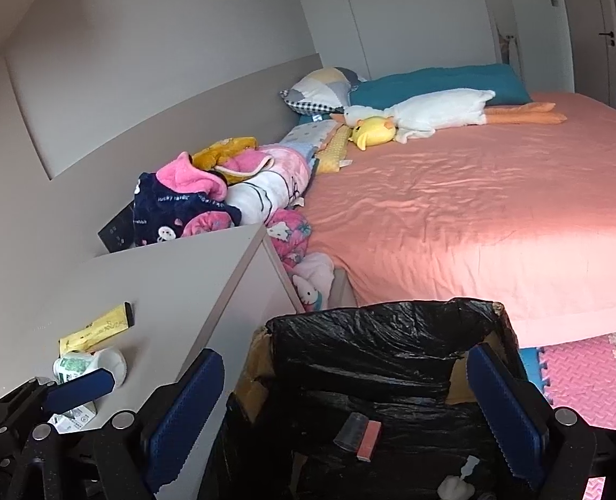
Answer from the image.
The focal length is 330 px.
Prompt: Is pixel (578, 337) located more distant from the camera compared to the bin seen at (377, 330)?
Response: Yes

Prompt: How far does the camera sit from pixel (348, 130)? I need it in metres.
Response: It's about 1.629 metres away.

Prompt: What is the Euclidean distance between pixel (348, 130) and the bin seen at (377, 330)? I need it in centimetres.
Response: Estimated: 143.3 centimetres.

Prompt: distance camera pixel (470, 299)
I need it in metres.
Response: Maybe 0.333 metres.

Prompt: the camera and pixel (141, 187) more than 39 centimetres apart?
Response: Yes

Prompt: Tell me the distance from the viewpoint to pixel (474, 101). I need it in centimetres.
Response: Maybe 127.5 centimetres.

